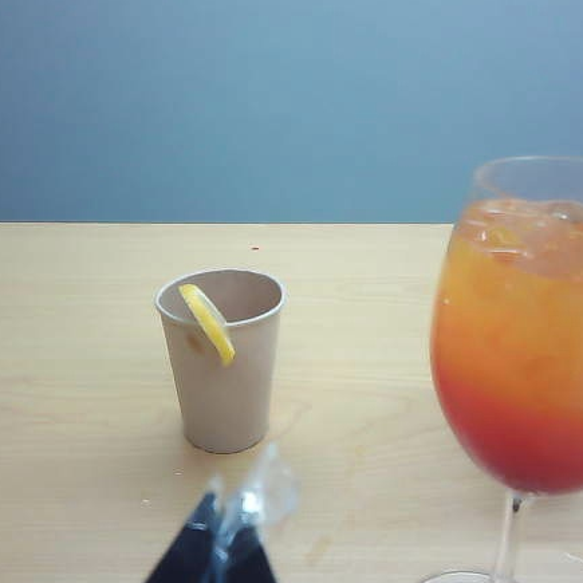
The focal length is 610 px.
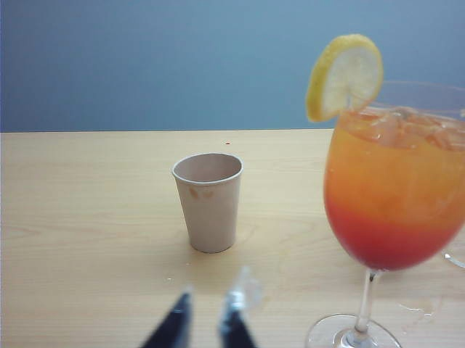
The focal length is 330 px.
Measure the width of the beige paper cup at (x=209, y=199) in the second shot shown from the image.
approx. 6.1 centimeters
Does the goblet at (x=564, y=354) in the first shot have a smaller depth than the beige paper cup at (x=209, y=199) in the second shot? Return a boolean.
true
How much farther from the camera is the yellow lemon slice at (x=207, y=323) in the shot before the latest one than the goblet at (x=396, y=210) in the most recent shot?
14.5 centimeters
